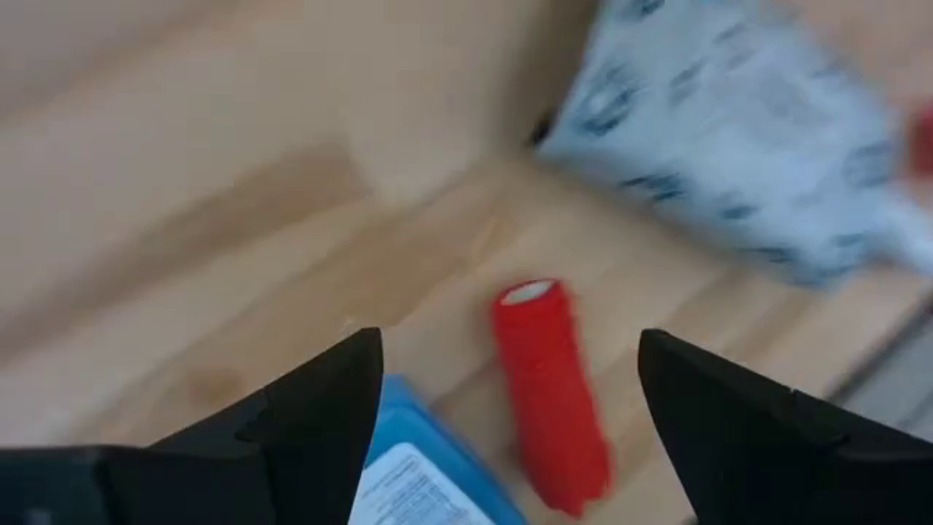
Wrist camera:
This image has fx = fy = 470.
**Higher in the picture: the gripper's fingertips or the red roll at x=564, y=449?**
The gripper's fingertips

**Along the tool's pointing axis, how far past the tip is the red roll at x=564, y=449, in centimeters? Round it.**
Approx. 10 centimeters

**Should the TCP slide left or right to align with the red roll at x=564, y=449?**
Right

